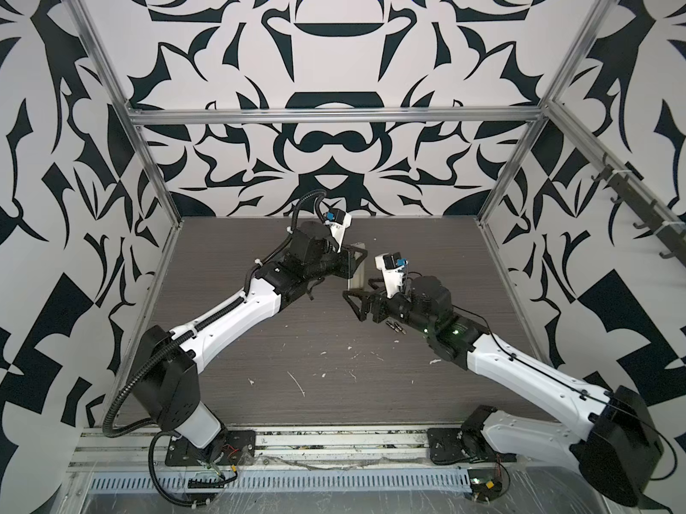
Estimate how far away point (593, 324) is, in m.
0.771
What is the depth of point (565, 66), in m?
0.840
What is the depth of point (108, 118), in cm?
88.4
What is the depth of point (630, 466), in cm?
40.1
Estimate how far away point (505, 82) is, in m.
0.889
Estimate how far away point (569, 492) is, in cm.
70.2
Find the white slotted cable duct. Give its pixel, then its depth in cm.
(425, 480), 71.9 cm
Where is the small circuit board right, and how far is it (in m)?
(485, 483), 0.718 m
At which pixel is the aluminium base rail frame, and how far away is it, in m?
(386, 450), 0.748 m
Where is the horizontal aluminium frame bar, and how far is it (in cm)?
(137, 116), 93.0 cm
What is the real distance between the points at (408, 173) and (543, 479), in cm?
89.8
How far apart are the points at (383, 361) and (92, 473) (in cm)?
73.0
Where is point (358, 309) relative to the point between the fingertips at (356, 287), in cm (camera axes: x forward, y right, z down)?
-6.2, -0.2, 4.3
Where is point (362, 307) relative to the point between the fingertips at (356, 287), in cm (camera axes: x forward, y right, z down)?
-9.3, 0.1, 3.3
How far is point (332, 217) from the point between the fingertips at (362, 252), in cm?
13.9
